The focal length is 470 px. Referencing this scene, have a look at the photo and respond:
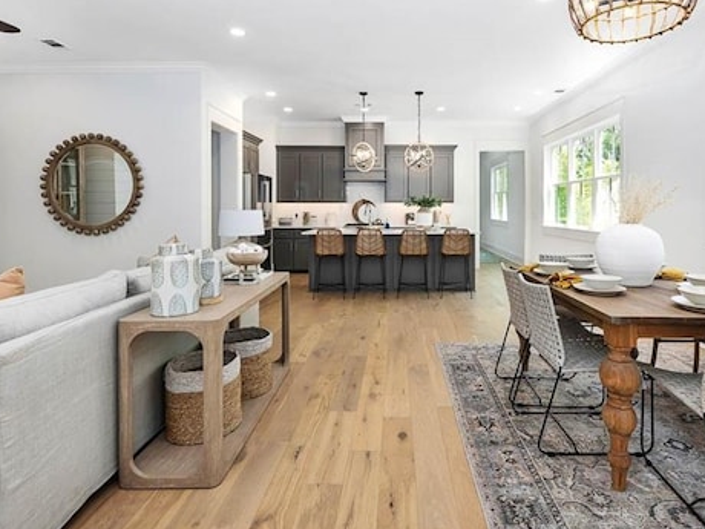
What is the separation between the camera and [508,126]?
841 cm

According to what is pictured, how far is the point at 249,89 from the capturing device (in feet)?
20.5

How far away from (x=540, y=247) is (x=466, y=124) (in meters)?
2.64

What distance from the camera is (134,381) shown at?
2.28 metres

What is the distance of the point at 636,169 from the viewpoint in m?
4.64

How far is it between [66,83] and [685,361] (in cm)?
661

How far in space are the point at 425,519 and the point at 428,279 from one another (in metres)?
4.95

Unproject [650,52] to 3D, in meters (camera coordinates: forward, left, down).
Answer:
(4.33, -2.96, -2.10)

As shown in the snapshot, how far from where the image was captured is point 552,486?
6.45ft

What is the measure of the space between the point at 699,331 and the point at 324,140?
7630 mm

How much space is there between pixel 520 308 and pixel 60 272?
5.11m

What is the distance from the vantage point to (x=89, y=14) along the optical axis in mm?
3958

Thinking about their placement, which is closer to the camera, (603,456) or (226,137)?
(603,456)

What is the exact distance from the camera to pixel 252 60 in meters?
5.04

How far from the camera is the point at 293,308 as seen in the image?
5701mm

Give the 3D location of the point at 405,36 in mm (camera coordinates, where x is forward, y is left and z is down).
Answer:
(4211, -498, -2107)

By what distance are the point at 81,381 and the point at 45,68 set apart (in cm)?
490

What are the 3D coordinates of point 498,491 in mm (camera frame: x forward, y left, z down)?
(1950, -619, 947)

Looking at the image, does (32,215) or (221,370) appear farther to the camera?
(32,215)

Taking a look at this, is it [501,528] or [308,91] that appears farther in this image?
[308,91]

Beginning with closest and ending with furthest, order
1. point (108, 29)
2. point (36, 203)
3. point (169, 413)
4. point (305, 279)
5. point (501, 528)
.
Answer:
point (501, 528)
point (169, 413)
point (108, 29)
point (36, 203)
point (305, 279)

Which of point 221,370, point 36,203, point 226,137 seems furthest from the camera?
point 226,137

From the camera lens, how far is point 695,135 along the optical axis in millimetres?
3720
